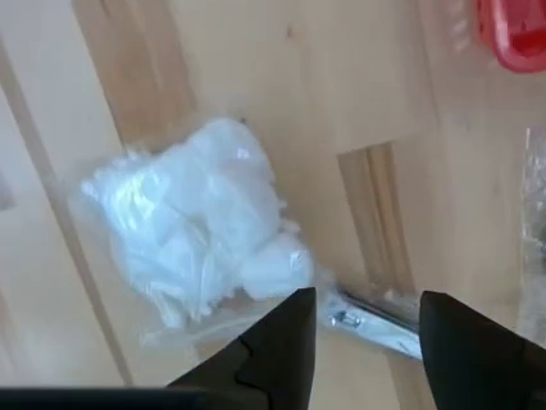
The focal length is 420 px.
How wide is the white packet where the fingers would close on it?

Probably around 0.069 metres.

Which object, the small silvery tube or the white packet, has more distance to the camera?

I'd go with the small silvery tube.

